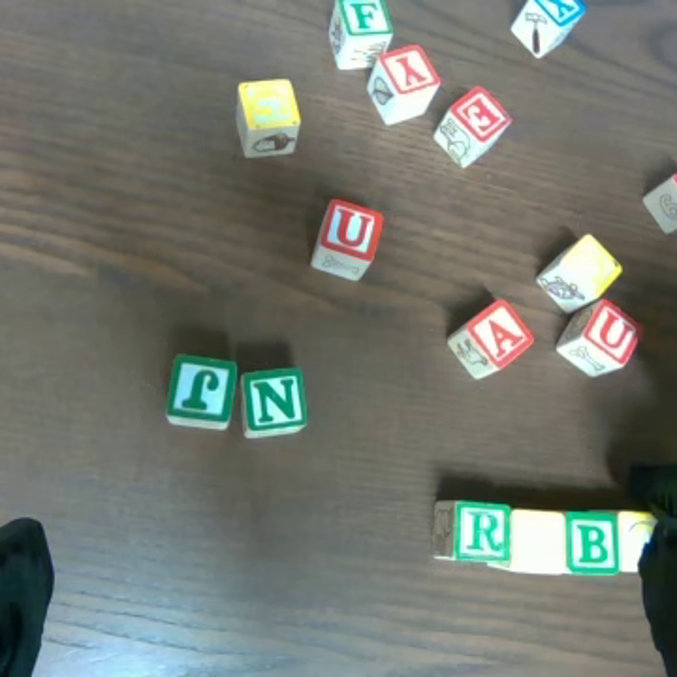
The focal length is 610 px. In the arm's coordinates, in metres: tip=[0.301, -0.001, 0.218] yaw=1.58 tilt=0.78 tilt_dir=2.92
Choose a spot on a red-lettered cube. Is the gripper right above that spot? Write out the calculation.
Red-lettered cube: at (350, 228)
Where the gripper would land: (238, 534)
Gap right in the picture ≈ 0.049 m
Gap up in the picture ≈ 0.159 m
Picture right, in the arm's axes = (cos(yaw), sin(yaw)) = (cos(1.58), sin(1.58)) = (-0.009, 1.000)
Picture up, in the arm's axes = (-sin(yaw), cos(yaw)) = (-1.000, -0.009)
Move = gap right · picture right + gap up · picture up = 0.049 · (-0.009, 1.000) + 0.159 · (-1.000, -0.009) = (-0.159, 0.048) m
Target = tip + move = (0.301, -0.001) + (-0.159, 0.048) = (0.142, 0.047) m
Length of the move = √((-0.159)² + 0.048²) = 0.166 m
Lined up (within 0.02 m)? 0.166 ≥ 0.02, so no
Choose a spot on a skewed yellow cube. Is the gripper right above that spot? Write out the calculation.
Skewed yellow cube: at (267, 110)
Where the gripper would land: (238, 534)
Gap right in the picture ≈ 0.001 m
Gap up in the picture ≈ 0.225 m
Picture right, in the arm's axes = (cos(yaw), sin(yaw)) = (cos(1.58), sin(1.58)) = (-0.009, 1.000)
Picture up, in the arm's axes = (-sin(yaw), cos(yaw)) = (-1.000, -0.009)
Move = gap right · picture right + gap up · picture up = 0.001 · (-0.009, 1.000) + 0.225 · (-1.000, -0.009) = (-0.225, -0.001) m
Target = tip + move = (0.301, -0.001) + (-0.225, -0.001) = (0.076, -0.002) m
Length of the move = √((-0.225)² + (-0.001)²) = 0.225 m
Lined up (within 0.02 m)? 0.225 ≥ 0.02, so no
